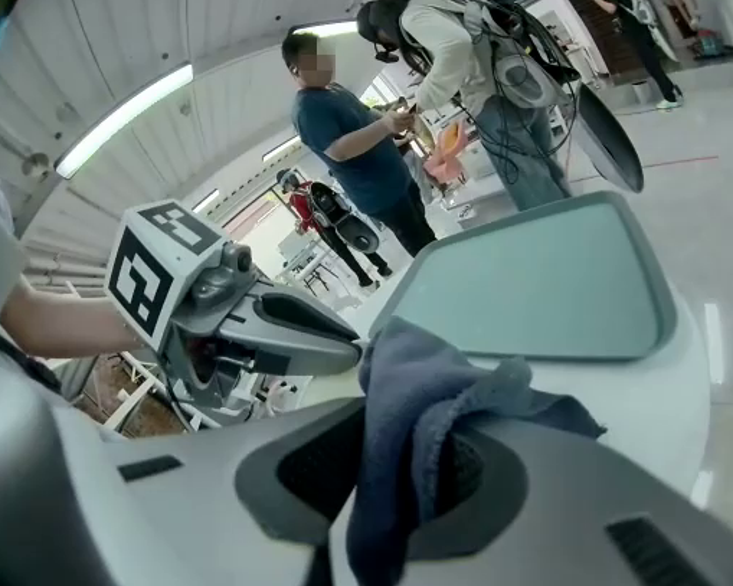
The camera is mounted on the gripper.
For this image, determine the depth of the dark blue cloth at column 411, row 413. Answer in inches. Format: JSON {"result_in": 3.0}
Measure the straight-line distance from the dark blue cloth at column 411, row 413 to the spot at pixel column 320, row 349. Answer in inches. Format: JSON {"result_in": 3.4}
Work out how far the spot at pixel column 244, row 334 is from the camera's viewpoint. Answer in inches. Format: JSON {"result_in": 5.1}
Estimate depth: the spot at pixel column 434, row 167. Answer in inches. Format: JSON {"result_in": 101.2}
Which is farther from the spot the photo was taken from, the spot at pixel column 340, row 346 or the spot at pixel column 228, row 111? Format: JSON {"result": "spot at pixel column 228, row 111"}
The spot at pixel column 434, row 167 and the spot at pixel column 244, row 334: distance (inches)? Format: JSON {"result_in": 122.8}
